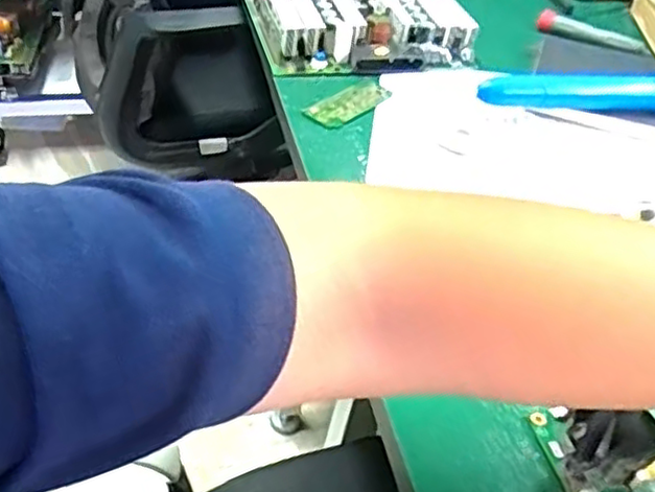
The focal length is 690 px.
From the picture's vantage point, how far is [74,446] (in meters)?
0.208

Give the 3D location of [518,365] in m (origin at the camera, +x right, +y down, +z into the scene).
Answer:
(0.066, 0.042, 0.267)

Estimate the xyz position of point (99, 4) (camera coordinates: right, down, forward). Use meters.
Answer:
(-0.466, -0.491, 1.333)

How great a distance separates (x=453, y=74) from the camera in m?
0.669

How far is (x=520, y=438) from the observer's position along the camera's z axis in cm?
37.5

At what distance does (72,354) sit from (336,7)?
56.1cm

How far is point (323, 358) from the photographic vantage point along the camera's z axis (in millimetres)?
245

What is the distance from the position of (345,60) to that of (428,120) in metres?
0.108

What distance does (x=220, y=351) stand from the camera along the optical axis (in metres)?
0.208

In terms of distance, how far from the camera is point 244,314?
21.1cm

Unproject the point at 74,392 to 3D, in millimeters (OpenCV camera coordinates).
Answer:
(-73, 42, 189)

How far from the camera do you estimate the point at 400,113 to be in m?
0.607

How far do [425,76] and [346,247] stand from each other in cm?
45.6

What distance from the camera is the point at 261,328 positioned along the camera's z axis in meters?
0.219

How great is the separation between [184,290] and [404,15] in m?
0.566

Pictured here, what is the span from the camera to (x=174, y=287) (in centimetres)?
19.7

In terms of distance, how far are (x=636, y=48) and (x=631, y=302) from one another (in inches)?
22.89
